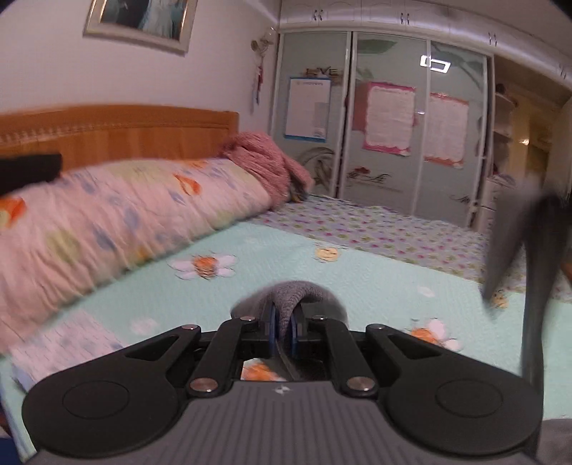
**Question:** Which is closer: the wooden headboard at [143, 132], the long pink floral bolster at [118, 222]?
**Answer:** long pink floral bolster

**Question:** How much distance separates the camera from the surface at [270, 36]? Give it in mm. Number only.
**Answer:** 1952

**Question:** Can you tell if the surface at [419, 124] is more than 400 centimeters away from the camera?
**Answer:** no

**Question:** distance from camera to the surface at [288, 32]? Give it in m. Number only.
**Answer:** 2.020

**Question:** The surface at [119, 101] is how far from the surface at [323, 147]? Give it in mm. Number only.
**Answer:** 1757

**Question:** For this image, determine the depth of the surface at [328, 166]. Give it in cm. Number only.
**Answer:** 234.3

